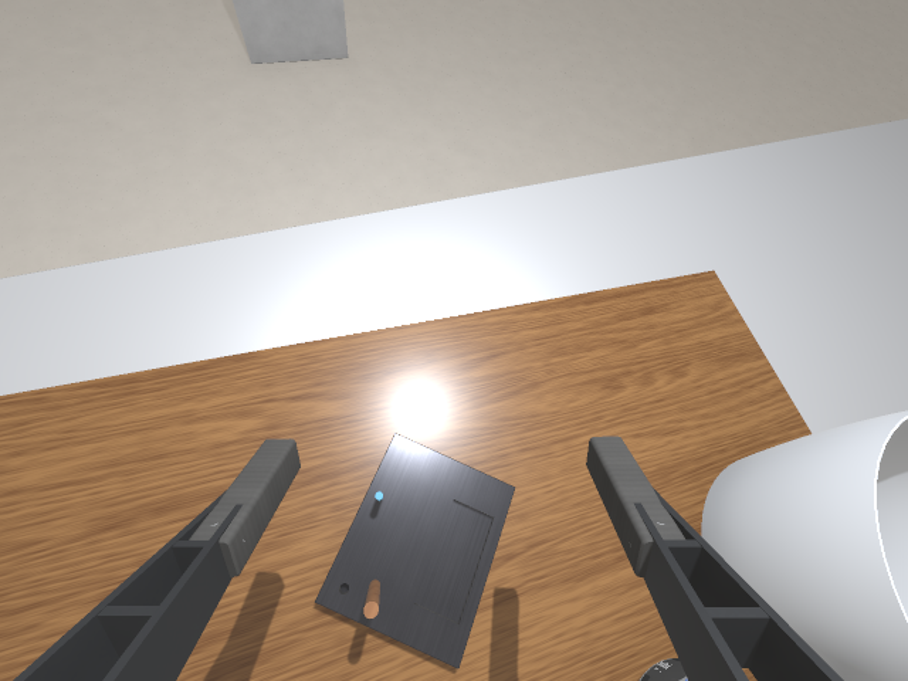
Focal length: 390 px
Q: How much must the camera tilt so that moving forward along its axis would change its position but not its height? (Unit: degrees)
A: Roughly 64 deg
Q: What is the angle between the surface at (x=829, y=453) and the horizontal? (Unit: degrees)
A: Roughly 87 deg
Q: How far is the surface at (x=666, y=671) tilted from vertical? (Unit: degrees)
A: Roughly 0 deg
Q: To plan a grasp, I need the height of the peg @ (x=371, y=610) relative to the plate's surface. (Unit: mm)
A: Roughly 59 mm
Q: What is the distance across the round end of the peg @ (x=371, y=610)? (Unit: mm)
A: Roughly 6 mm
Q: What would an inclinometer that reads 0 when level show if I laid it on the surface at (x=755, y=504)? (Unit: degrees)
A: Roughly 84 deg
